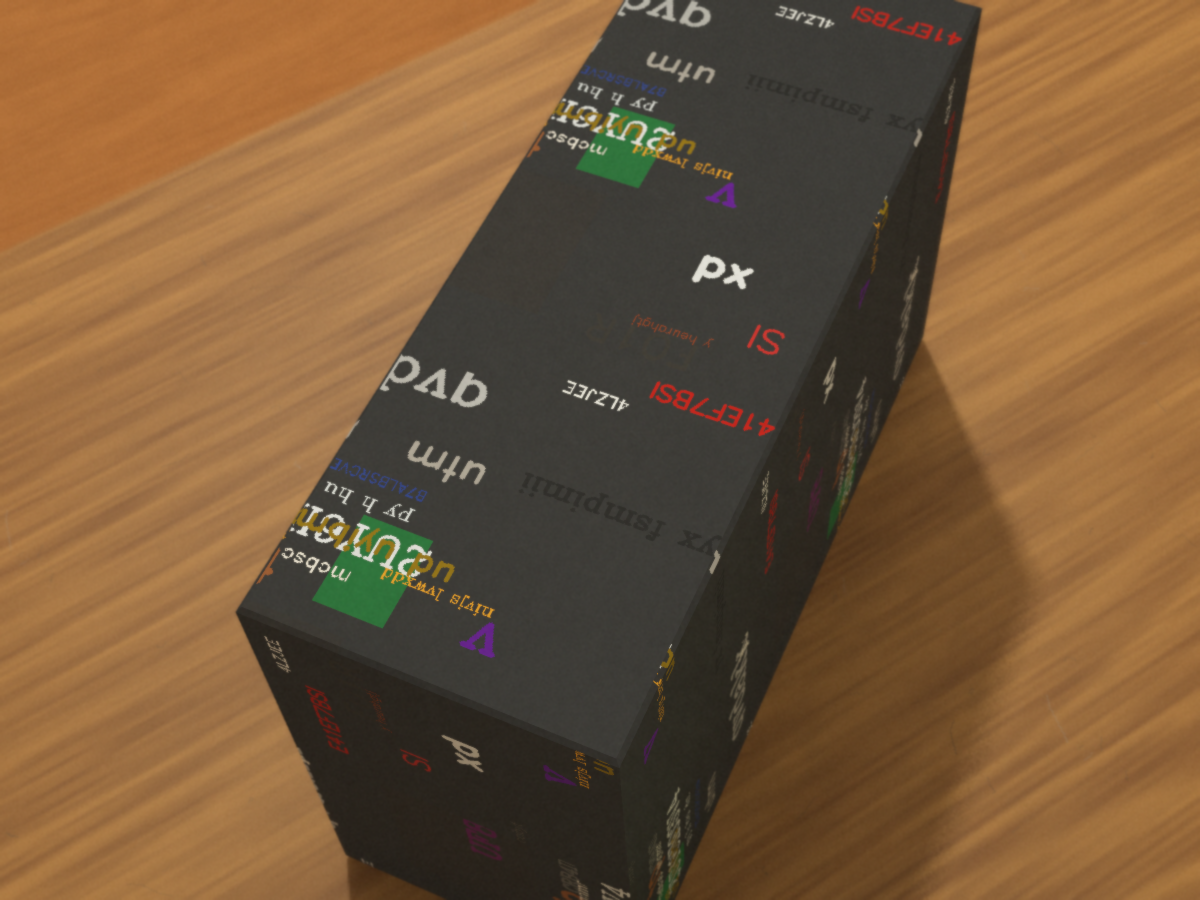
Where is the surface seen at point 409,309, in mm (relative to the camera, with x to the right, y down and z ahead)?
(-44, -32, 406)

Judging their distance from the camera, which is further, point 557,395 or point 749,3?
point 749,3

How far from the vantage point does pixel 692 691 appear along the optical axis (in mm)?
269

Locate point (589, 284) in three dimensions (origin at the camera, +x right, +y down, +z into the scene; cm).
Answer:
(-0.2, -2.7, 28.1)

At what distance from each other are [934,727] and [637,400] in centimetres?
11.3

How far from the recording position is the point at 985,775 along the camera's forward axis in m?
0.336

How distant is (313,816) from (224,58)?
3.771ft

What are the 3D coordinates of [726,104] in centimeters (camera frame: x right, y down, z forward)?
(2.2, -5.9, 30.2)

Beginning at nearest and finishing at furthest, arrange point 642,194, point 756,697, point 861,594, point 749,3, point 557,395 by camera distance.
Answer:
point 557,395, point 642,194, point 749,3, point 756,697, point 861,594

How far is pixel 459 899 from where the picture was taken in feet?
1.058

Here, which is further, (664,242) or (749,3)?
(749,3)

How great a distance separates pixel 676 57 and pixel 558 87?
0.454ft

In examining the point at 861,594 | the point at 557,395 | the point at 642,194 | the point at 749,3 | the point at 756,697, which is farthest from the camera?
the point at 861,594

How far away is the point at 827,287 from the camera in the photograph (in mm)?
279

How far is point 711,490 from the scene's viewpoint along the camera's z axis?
10.19 inches

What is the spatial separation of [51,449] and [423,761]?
15.9 centimetres

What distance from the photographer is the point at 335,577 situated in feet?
0.831

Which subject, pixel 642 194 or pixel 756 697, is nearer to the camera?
pixel 642 194

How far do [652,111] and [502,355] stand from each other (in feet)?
0.187

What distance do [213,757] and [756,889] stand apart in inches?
4.29

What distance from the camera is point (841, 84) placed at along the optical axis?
303 millimetres

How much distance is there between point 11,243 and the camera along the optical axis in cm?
129.6

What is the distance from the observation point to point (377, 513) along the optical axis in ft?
0.850
